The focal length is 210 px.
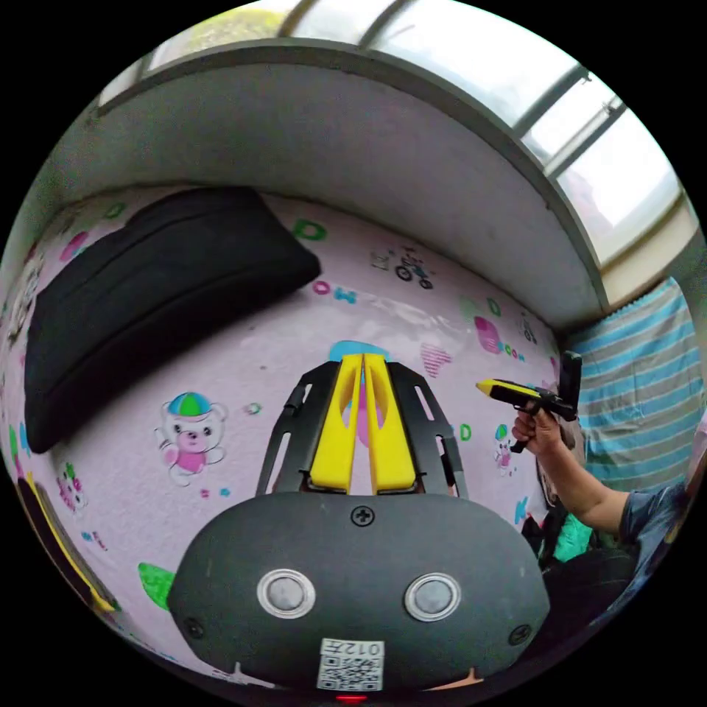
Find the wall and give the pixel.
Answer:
(331, 141)

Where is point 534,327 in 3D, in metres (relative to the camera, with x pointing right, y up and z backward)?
(0.720, 0.128, -0.641)

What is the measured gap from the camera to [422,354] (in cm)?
35.2

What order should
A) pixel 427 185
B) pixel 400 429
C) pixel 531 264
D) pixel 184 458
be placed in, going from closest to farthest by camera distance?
pixel 400 429
pixel 184 458
pixel 427 185
pixel 531 264

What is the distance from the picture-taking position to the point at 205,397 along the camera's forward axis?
0.210 metres

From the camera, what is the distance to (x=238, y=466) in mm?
198

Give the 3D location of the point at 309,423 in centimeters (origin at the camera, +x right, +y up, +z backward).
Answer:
(-1.8, -2.6, -8.0)

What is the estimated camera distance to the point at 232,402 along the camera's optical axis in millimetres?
221

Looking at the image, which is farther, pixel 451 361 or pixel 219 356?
pixel 451 361

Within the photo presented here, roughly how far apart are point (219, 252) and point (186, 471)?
276 mm

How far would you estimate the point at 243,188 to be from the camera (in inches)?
12.97

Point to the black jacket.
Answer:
(146, 294)

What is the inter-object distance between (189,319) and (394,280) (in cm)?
35.7

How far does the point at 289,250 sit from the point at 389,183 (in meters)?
0.295

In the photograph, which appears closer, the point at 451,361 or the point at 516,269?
the point at 451,361

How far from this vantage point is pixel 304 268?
27.8cm

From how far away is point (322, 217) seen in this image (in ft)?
1.301

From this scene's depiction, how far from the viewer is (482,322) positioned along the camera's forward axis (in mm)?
471

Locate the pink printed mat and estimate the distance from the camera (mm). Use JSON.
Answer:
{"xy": [294, 353], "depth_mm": 271}

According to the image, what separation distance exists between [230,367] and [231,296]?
3.50 inches
